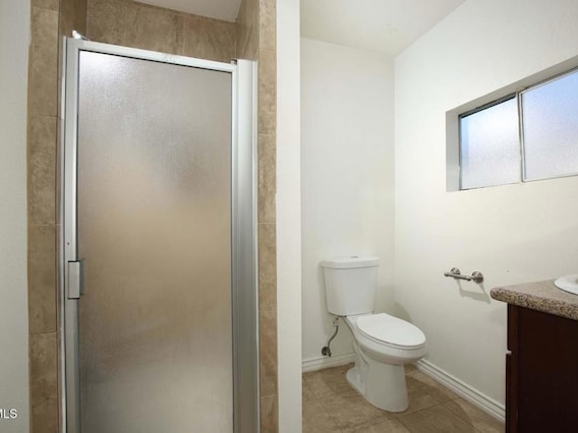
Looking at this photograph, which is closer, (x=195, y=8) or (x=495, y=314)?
(x=495, y=314)

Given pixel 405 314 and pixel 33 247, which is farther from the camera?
pixel 405 314

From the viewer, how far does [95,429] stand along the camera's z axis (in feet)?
3.55

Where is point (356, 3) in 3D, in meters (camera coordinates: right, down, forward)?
(0.45, -1.40, 1.70)

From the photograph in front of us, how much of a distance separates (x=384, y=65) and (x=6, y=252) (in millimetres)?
2691

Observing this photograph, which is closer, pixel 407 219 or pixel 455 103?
pixel 455 103

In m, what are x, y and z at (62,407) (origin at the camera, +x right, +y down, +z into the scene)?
(-0.87, 0.74, 1.05)

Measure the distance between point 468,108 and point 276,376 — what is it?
81.0 inches

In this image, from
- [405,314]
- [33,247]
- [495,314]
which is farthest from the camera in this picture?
[405,314]

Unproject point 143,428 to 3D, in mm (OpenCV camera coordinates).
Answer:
(-604, 890, 1123)

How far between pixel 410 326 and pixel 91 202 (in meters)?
1.87

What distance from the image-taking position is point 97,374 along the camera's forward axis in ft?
3.57

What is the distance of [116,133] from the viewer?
3.63 ft

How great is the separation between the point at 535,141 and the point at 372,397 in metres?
1.82

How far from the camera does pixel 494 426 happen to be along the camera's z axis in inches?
55.5

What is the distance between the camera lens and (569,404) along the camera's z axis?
0.69 m

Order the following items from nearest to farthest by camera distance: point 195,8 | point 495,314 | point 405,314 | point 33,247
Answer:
point 33,247 → point 495,314 → point 195,8 → point 405,314

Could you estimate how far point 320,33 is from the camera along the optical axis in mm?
1989

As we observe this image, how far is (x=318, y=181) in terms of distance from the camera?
2.07m

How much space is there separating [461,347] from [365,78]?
7.11 ft

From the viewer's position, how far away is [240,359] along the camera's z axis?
3.99ft

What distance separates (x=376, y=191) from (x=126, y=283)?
73.9 inches

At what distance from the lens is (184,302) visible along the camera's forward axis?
1170 millimetres
